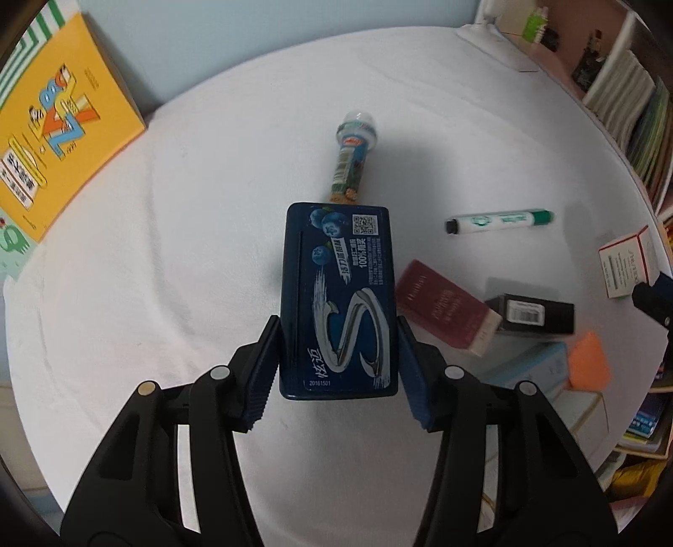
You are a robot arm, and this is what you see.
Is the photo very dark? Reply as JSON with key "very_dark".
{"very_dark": false}
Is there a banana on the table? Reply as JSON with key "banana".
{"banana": false}
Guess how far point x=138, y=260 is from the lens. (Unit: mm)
It's roughly 182 mm from the lens.
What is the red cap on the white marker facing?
The white marker has no red cap; its coloured end is green.
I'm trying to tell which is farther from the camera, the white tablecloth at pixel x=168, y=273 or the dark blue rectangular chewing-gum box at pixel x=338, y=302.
The white tablecloth, I'd say.
